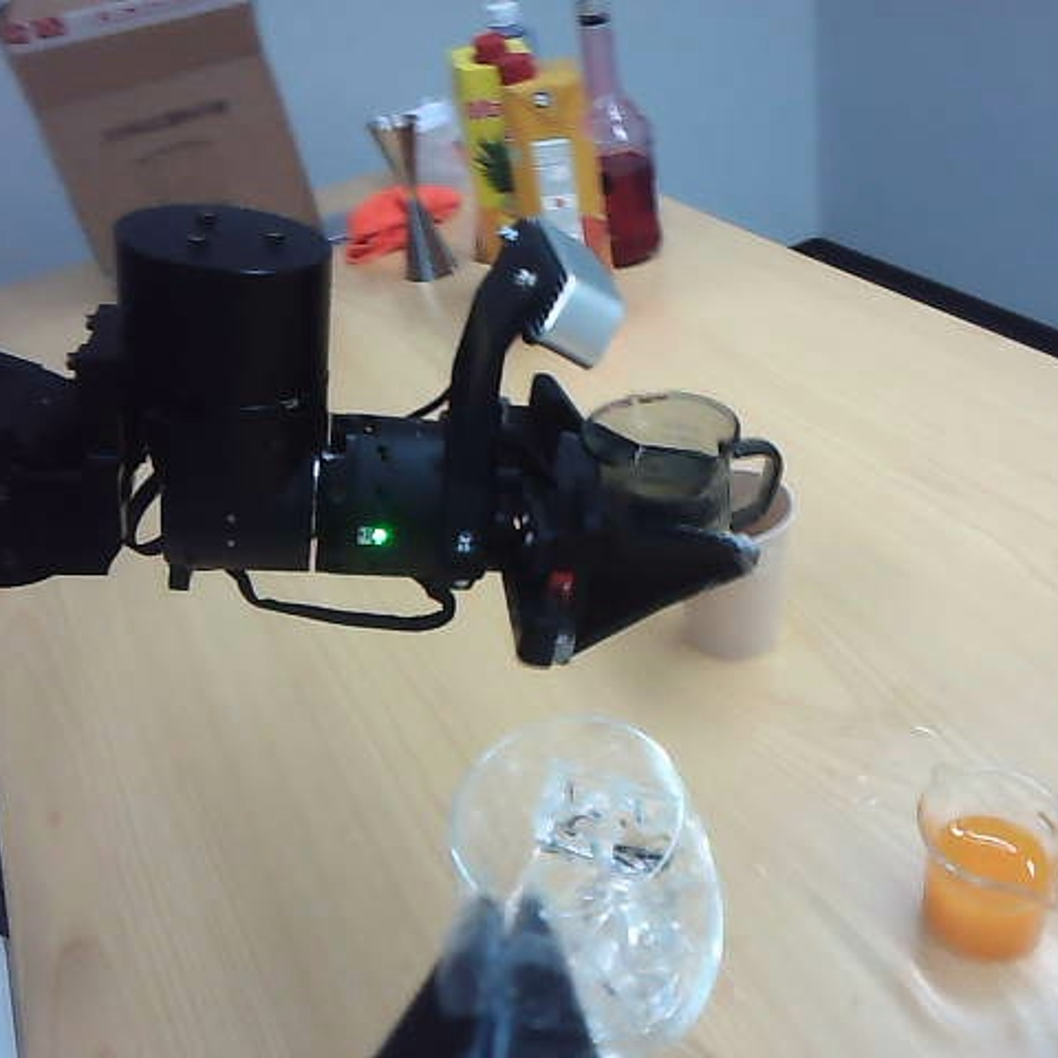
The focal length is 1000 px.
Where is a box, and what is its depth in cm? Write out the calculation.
Position in the image: (150, 98)
Endpoints: (47, 148), (274, 76)
Apparent size = sqrt((274 - 47)^2 + (148 - 76)^2) = 238 px
Real size ≈ 21.9 cm
Distance = focal length * real size / apparent size = 1000 * 21.9 / 238 = 92.0 cm
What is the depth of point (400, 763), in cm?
55.6
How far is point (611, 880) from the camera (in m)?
0.291
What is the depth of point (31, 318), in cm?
115.4
